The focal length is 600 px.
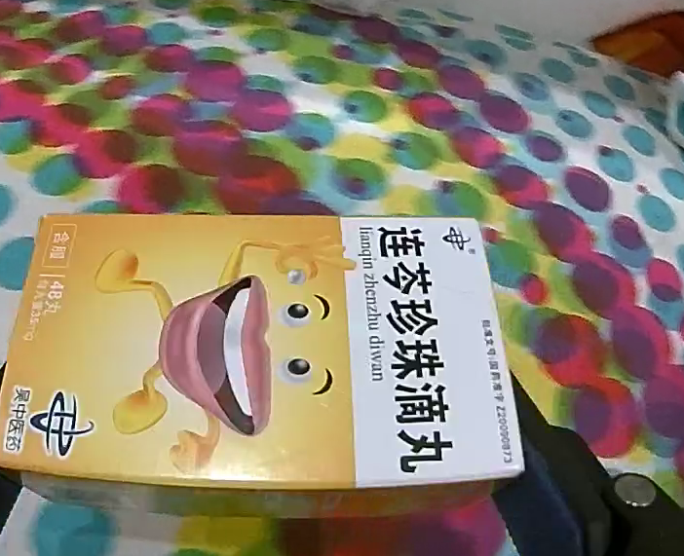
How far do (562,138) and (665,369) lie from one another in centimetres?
13.1

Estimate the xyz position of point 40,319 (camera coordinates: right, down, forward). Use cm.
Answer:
(-5.0, 0.8, 9.3)

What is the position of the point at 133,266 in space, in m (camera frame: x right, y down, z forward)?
(-0.036, -0.002, 0.100)

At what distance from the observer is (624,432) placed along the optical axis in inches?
7.74

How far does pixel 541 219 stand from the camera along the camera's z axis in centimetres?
25.1

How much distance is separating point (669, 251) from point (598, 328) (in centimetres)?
6.9

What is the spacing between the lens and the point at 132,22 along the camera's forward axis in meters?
0.289

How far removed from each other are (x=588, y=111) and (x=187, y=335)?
0.287m

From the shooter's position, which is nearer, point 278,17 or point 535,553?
point 535,553

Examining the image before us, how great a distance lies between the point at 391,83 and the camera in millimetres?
289

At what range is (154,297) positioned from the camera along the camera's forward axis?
0.098 meters

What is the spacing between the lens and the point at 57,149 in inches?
8.99

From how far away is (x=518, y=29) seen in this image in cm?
34.8

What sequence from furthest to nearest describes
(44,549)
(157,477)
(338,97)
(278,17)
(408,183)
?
1. (278,17)
2. (338,97)
3. (408,183)
4. (44,549)
5. (157,477)

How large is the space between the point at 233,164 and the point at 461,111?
0.120m

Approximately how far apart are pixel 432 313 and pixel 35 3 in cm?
31.4

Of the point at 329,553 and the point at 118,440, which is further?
the point at 329,553

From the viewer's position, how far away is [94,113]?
24.4 centimetres

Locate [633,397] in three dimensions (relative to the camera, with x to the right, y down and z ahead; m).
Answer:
(0.110, 0.047, 0.205)

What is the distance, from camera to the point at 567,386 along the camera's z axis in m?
0.205

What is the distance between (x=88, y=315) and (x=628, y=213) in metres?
0.250

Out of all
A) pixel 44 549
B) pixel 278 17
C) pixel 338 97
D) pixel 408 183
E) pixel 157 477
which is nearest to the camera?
pixel 157 477

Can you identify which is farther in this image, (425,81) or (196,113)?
(425,81)
